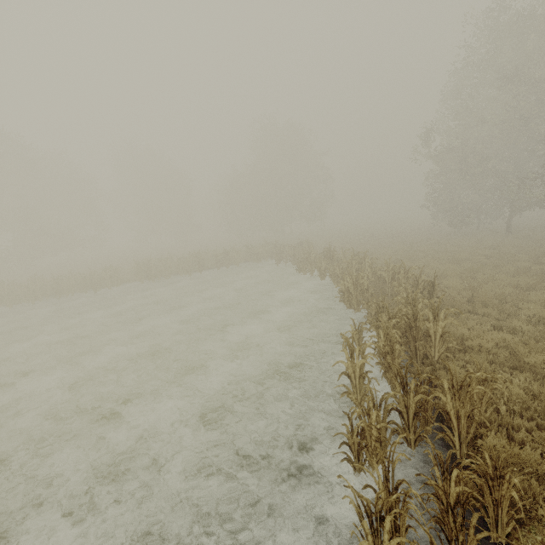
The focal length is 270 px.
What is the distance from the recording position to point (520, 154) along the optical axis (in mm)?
23391

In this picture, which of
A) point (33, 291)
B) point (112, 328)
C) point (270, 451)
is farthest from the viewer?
point (33, 291)

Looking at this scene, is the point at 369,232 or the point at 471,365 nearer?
the point at 471,365

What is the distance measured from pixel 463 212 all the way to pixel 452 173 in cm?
492

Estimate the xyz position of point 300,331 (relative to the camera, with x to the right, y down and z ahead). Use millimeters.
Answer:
(1157, 2474, 11391)

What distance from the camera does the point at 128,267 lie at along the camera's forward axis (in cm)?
2833

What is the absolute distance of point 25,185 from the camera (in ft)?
112

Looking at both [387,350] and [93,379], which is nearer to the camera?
[387,350]

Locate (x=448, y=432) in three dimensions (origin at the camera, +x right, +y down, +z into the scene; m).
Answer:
(3.08, 2.80, 4.77)

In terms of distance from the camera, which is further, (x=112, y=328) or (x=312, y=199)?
(x=312, y=199)

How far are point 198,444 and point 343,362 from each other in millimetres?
3807

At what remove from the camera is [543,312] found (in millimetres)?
8594

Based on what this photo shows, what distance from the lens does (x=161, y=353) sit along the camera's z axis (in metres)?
11.0

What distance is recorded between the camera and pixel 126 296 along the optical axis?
64.1ft

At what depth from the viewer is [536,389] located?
5.77 meters

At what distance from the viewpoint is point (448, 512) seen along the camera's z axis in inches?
145

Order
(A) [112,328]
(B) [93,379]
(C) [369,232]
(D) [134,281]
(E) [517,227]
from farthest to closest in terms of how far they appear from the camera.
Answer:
(C) [369,232]
(E) [517,227]
(D) [134,281]
(A) [112,328]
(B) [93,379]
